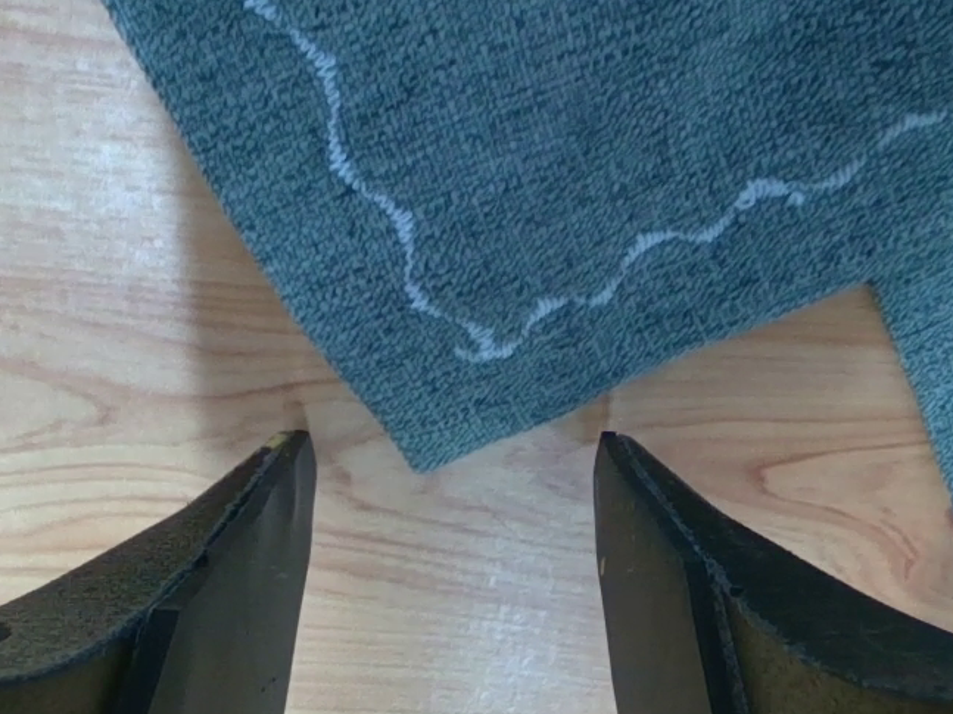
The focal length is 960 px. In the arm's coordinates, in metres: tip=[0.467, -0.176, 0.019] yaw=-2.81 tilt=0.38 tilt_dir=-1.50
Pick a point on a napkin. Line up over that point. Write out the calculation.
Napkin: pixel (743, 15)
Spot straight below the gripper: (451, 442)
Offset right in the image ≈ 0.035 m
Offset up in the image ≈ 0.066 m
Image right, in the arm's axes = (cos(yaw), sin(yaw)) = (cos(-2.81), sin(-2.81)) = (-0.946, -0.326)
Image up, in the arm's axes = (-sin(yaw), cos(yaw)) = (0.326, -0.946)
Move = offset right × image right + offset up × image up = 0.035 × (-0.946, -0.326) + 0.066 × (0.326, -0.946) = (-0.012, -0.074) m
Goal = tip + move = (0.467, -0.176) + (-0.012, -0.074) = (0.455, -0.250) m
Distance to move = √((-0.012)² + (-0.074)²) = 0.075 m
Lined up before moving (within 0.02 m)? 0.075 ≥ 0.02, so no
